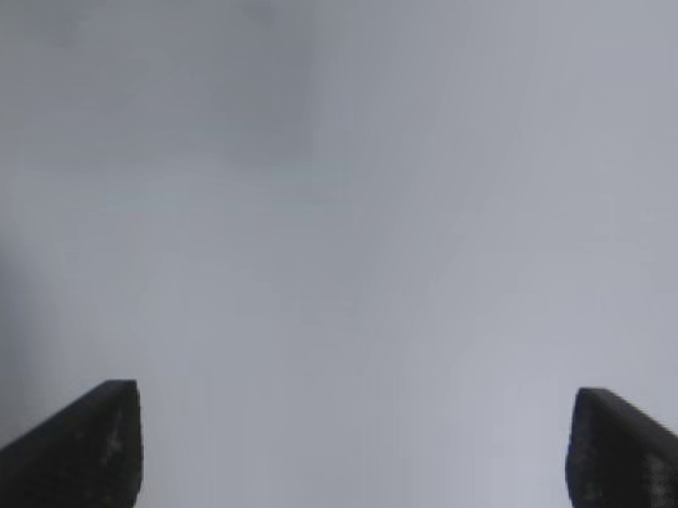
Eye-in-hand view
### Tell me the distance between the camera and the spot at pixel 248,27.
Looks like 0.261 m.

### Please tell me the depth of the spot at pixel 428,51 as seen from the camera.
Around 0.263 m.

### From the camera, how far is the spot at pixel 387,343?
I'd estimate 0.271 m.

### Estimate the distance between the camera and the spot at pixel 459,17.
Around 0.263 m.

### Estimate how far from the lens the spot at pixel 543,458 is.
Close to 0.275 m.

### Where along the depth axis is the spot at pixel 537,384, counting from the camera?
0.274 m, roughly.

